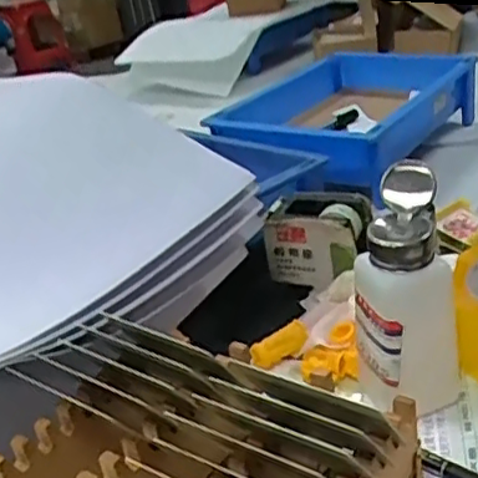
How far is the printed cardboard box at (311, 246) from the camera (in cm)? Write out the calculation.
Edge pixels: (263, 240), (365, 240)
Actual span ~ 8.2 cm
Apparent span = 365 - 263 = 102 px
Focal length ~ 720 px
Depth = focal length * actual span / apparent span = 720 * 8.2 / 102 = 57.9 cm
